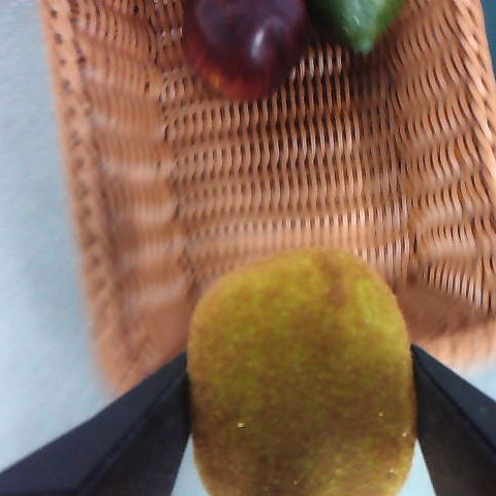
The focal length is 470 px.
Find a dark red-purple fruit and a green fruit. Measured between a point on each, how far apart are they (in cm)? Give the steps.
Dark red-purple fruit: pixel (244, 43), depth ~ 21.2 cm
Green fruit: pixel (301, 366), depth ~ 10.1 cm
Offset across the image ~ 12.1 cm
Depth offset = 21.2 - 10.1 = 11.1 cm
Straight-line distance = sqrt(offset across the image**2 + depth offset**2) = sqrt(12.1**2 + 11.1**2) = 16.4 cm
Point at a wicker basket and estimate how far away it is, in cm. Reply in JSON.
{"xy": [374, 157], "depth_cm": 26.7}
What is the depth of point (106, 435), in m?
0.082
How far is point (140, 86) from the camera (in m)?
0.248
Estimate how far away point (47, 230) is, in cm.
26.7
